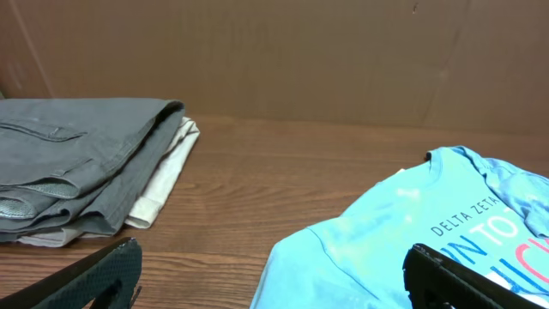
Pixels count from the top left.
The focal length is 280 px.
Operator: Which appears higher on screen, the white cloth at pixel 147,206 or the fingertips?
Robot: In the photo, the white cloth at pixel 147,206 appears higher than the fingertips.
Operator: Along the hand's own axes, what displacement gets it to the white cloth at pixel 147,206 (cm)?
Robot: The hand-frame displacement from the fingertips to the white cloth at pixel 147,206 is 15.2 centimetres left, 12.8 centimetres down and 19.9 centimetres forward.
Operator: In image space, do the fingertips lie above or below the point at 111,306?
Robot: In the 2D image, the fingertips are above the point at 111,306.
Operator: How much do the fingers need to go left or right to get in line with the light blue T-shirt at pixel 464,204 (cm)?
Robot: The horizontal offset in the image from the tool tip to the light blue T-shirt at pixel 464,204 is 27.5 centimetres right.
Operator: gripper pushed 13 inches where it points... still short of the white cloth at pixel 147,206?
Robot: Nope.
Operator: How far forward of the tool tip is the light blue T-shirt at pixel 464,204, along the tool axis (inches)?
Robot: Looking down the gripper's axis, the fingertips are behind the light blue T-shirt at pixel 464,204 by 10.2 inches.
